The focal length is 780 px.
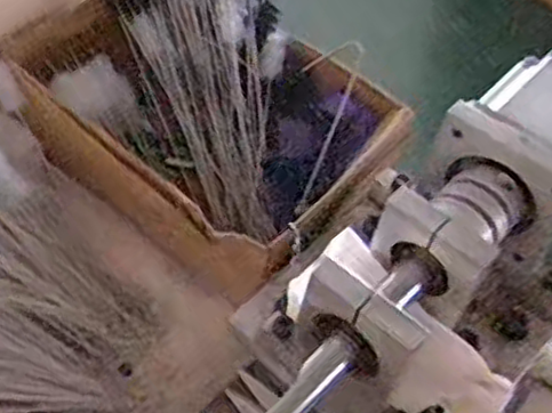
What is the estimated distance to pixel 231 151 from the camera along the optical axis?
2.011ft

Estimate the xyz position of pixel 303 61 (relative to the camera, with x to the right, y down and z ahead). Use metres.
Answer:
(0.020, -0.119, 0.640)

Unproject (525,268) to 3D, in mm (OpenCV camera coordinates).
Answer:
(150, 37, 521)

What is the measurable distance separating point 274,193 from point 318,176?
0.122 ft

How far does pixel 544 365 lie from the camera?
1.951ft

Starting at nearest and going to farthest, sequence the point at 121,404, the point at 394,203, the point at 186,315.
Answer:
1. the point at 394,203
2. the point at 121,404
3. the point at 186,315

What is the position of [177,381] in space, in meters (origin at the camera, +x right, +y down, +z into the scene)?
(-0.071, 0.123, 0.554)

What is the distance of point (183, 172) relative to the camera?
24.65 inches

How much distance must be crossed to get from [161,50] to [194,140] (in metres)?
0.080

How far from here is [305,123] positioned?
2.088 ft

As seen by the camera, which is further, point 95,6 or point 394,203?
point 95,6

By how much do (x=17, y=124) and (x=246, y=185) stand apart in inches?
7.32

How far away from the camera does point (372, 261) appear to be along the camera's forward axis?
47.2 centimetres

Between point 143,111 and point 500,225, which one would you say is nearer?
point 500,225

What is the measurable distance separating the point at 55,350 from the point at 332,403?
0.177 metres

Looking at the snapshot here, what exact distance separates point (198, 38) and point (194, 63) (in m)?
0.022

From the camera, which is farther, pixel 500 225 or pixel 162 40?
pixel 162 40

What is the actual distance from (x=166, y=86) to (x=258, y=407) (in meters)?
0.267

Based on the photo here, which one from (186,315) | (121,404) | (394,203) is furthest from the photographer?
(186,315)

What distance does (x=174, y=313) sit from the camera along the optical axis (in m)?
0.589

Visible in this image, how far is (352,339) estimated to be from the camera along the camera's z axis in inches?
16.34

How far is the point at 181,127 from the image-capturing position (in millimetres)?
624

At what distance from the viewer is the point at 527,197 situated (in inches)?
19.31
